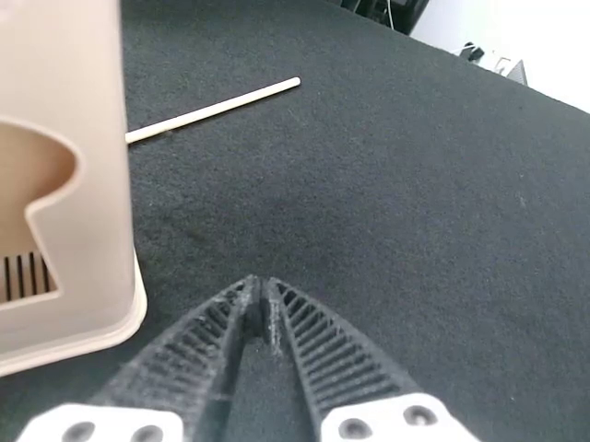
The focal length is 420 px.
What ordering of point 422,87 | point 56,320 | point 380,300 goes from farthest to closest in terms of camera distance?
point 422,87
point 380,300
point 56,320

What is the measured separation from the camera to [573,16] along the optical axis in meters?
1.001

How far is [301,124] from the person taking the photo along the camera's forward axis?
11.03 inches

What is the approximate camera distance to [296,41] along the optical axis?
0.339 meters

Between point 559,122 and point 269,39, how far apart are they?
25.5 centimetres

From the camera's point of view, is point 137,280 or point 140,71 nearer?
point 137,280

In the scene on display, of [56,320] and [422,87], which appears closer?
[56,320]

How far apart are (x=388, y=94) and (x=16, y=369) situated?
0.290 metres

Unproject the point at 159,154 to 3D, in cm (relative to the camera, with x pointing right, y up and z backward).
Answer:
(-7.4, 3.4, -23.8)

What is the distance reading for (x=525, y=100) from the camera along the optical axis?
0.369 m

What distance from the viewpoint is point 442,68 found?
0.373 m

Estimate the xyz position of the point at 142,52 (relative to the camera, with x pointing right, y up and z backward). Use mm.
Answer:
(-101, 111, -286)

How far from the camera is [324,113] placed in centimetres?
29.2

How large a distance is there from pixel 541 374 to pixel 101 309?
0.212 meters

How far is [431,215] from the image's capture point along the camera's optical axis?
0.849ft

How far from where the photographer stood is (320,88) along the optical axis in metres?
0.308

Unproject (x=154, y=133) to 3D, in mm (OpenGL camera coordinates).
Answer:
(-79, 48, -245)

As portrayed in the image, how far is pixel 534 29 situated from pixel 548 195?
3.345 ft

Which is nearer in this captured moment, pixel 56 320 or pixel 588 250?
pixel 56 320

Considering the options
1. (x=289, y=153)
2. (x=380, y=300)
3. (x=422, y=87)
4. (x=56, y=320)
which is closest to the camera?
(x=56, y=320)

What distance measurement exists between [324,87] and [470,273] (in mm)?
166

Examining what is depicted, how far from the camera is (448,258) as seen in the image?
0.796 ft

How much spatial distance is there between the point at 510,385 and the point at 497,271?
0.216ft
